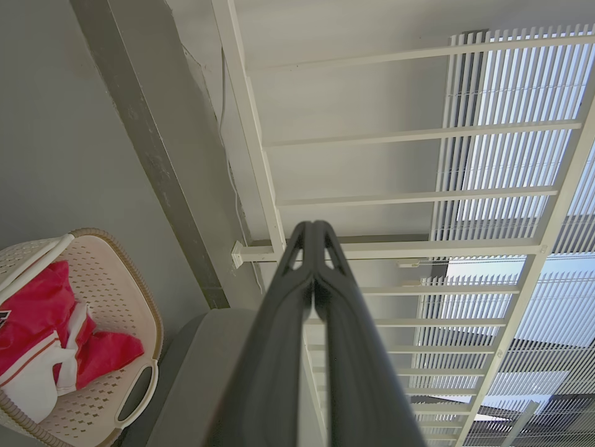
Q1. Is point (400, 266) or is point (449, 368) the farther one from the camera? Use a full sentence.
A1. Of point (400, 266) and point (449, 368), the more distant from the viewpoint is point (449, 368).

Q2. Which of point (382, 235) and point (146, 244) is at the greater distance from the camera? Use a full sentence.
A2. Seen from the camera, of point (382, 235) and point (146, 244) the further one is point (382, 235).

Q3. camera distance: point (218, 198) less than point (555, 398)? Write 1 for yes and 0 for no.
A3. 1

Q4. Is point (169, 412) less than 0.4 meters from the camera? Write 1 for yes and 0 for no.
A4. 0

